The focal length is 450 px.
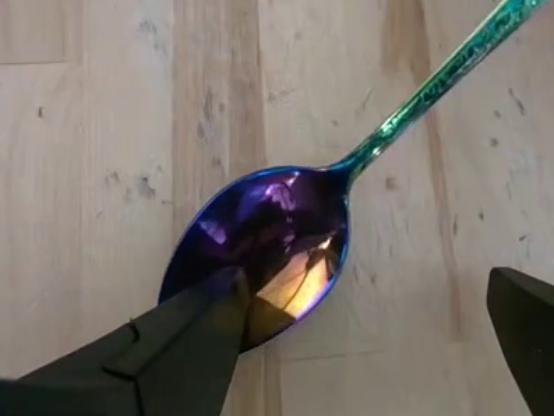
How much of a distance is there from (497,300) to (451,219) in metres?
0.03

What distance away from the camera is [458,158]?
12.3 cm

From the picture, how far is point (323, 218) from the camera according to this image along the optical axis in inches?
4.19

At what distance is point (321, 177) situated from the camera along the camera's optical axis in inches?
4.23

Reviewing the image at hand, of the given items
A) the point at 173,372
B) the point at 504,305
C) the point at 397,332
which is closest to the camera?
the point at 173,372

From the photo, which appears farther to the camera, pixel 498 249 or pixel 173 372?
pixel 498 249

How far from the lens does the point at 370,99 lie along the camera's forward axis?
0.419 feet

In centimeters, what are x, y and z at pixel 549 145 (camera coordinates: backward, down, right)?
(-12.4, -1.8, 8.0)

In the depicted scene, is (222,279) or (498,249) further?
(498,249)

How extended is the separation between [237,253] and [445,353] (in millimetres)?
62

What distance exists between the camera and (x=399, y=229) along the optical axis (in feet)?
0.39

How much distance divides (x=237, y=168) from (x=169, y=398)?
0.07 metres

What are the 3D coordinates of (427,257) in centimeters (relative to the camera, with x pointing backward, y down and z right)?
(-11.9, 1.3, 4.1)

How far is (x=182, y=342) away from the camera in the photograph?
0.241 ft

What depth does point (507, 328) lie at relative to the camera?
94 millimetres

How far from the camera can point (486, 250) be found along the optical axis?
120 millimetres

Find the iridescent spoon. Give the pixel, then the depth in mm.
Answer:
[270, 250], 105 mm
